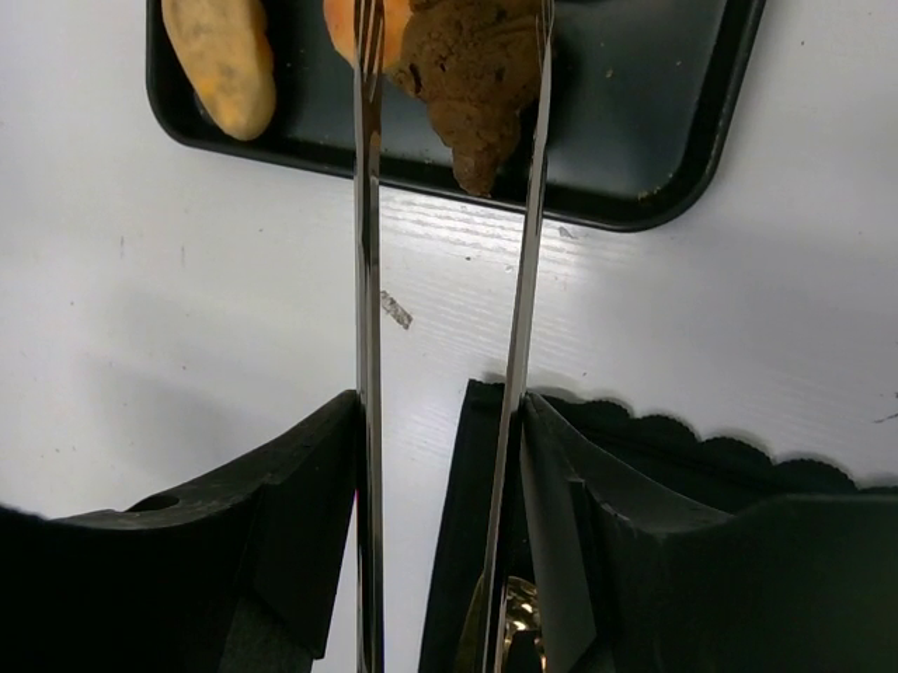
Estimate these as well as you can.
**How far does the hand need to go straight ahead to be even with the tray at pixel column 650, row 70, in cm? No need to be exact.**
Around 18 cm to go.

